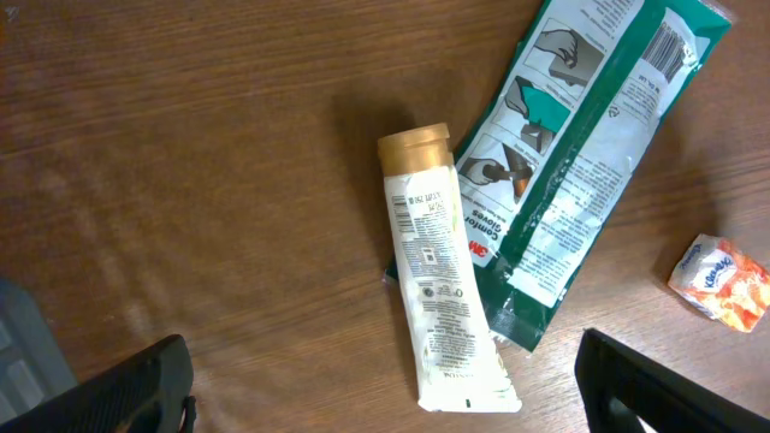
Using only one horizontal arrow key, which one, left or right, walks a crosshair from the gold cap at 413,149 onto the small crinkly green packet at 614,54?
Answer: right
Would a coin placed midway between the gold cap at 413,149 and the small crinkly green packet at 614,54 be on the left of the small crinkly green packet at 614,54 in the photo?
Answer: yes
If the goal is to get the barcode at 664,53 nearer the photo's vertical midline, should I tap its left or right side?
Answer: right
